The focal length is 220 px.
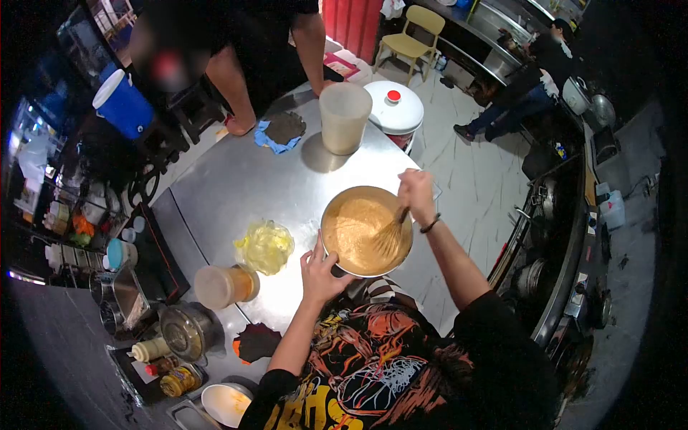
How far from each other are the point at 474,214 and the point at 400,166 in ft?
3.889

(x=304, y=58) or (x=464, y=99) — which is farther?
(x=464, y=99)

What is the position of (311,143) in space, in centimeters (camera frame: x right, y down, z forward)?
(-9.1, -19.9, 67.0)

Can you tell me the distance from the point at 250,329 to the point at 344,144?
59.6cm

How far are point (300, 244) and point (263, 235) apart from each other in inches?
4.31

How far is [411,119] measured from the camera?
0.779 m

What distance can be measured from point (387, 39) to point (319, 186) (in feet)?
5.479

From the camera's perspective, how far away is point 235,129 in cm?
67.1

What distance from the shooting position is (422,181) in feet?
1.193

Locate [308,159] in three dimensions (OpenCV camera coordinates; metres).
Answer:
(-0.096, -0.141, 0.656)

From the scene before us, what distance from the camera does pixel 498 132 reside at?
1.610 m

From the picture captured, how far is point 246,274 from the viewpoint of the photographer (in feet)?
1.739

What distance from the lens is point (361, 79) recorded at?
1.822 metres

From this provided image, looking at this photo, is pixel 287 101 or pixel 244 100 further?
pixel 287 101

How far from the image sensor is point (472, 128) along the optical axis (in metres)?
1.647

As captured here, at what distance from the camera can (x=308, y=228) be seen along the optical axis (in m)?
0.602

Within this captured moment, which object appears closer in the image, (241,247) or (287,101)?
(241,247)

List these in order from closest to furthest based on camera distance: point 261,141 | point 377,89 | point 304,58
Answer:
point 304,58
point 261,141
point 377,89

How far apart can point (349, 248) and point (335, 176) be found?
0.218 m

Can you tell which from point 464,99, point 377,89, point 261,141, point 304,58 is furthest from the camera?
point 464,99

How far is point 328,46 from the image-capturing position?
187.6cm

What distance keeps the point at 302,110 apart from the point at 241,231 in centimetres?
45.3

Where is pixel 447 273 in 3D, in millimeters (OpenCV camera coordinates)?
(194, 122, 354)
